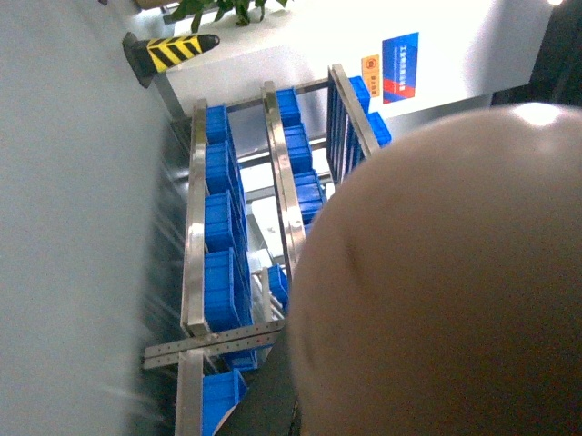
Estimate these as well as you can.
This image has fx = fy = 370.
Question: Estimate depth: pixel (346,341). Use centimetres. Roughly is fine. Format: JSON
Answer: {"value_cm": 7}

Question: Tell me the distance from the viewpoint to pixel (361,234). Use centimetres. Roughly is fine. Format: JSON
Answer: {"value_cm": 7}

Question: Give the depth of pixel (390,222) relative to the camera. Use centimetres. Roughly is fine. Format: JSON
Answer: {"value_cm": 7}

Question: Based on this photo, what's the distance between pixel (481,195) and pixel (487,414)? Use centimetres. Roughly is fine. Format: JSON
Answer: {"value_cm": 3}

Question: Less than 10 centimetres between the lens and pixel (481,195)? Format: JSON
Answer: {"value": true}

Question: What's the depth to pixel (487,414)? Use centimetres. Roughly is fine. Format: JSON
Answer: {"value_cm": 6}

